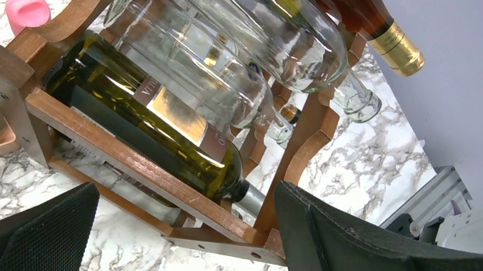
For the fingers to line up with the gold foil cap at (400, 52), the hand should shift 9 inches to the right.
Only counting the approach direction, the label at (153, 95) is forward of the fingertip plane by 5 inches.
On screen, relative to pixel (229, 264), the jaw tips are higher.
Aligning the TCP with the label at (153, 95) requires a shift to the left.
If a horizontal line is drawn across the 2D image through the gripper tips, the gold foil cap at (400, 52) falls above it.
